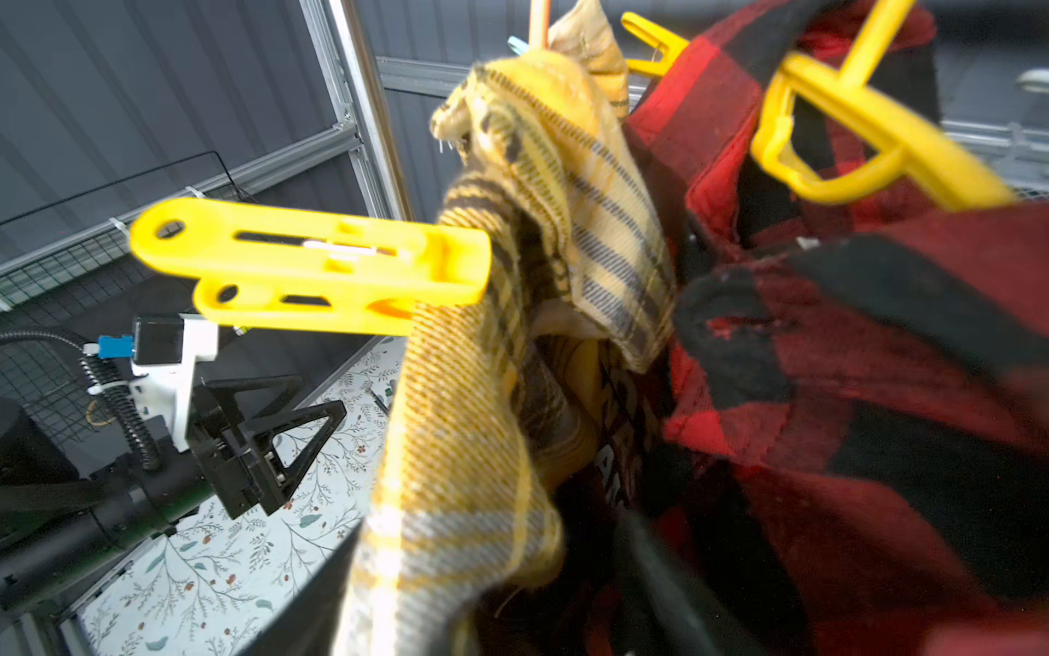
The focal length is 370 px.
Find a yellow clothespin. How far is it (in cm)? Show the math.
Position in the image: (293, 269)
Opposite edges: (134, 253), (484, 291)
Size in pixels = sqrt((484 - 134)**2 + (291 - 253)**2) = 352 px
Physical size ~ 5.6 cm
Depth = focal length * physical size / size in pixels = 370 * 5.6 / 352 = 5.9 cm
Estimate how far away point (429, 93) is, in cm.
53.5
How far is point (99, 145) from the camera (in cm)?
42.4
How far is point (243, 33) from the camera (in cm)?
50.2
